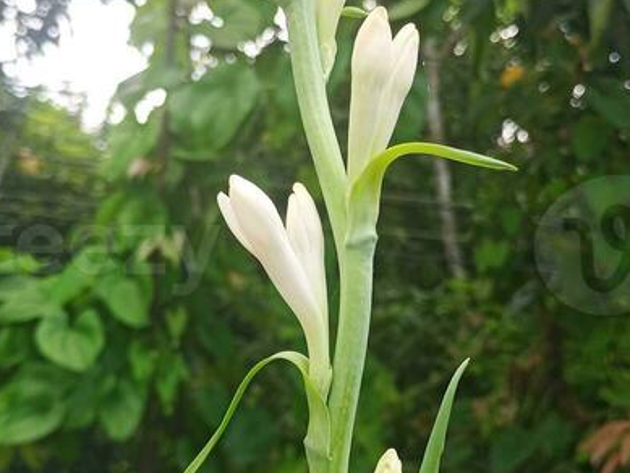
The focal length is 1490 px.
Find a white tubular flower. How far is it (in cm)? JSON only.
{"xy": [287, 258], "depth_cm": 39.2}
